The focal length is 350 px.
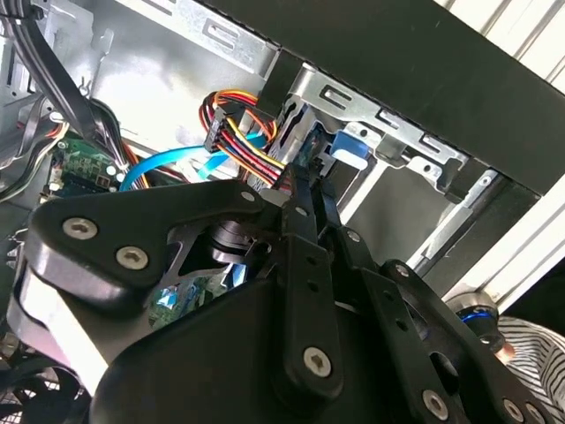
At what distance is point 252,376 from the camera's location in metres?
0.06

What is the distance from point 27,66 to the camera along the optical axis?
0.16m

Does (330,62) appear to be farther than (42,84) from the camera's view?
No

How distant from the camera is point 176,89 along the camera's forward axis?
28.8 centimetres

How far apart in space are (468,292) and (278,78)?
16.11 inches

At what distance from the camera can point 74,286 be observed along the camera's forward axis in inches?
2.57

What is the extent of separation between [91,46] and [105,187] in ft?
0.41

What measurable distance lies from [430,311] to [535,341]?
74.8 centimetres

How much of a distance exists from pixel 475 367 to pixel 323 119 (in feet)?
0.36

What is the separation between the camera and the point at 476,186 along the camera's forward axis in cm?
15.5

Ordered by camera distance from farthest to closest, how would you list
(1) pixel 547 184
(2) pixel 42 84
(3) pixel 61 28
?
(3) pixel 61 28, (2) pixel 42 84, (1) pixel 547 184

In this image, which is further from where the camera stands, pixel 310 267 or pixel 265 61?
pixel 265 61

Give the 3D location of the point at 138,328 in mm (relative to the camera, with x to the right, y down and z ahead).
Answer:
(-28, 23, 68)

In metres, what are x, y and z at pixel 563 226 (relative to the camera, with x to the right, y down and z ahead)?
(0.315, 0.018, 0.386)

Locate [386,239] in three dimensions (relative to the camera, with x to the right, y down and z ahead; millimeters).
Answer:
(70, 20, 234)

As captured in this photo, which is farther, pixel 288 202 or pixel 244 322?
pixel 288 202

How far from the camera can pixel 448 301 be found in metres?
0.43

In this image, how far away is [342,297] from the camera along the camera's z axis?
4.27 inches

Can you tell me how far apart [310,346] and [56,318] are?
0.159 ft

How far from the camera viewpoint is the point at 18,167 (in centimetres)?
30.2

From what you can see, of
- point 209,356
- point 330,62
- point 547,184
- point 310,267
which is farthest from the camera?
point 547,184

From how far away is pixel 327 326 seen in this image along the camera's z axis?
7.3cm

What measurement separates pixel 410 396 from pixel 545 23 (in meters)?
0.35
